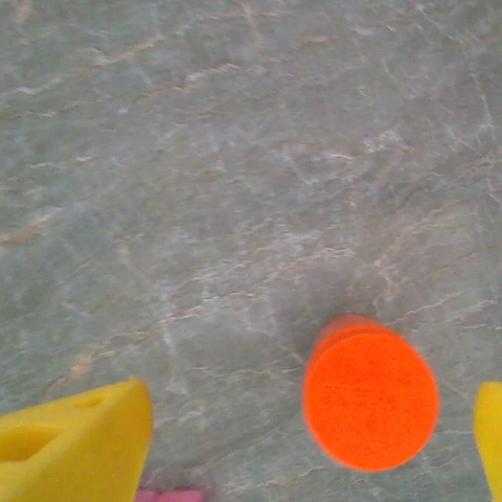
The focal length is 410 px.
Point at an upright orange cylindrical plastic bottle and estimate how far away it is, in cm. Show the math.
Location: (370, 397)
Opposite edges: (305, 368), (434, 429)
Apparent size = √((434 - 305)² + (429 - 368)²) = 143 px
True size ≈ 5.2 cm
Depth = focal length · true size / apparent size = 410 · 5.2 / 143 = 14.9 cm
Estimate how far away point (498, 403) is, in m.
0.083
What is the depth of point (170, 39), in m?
0.290
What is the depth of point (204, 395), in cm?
26.1
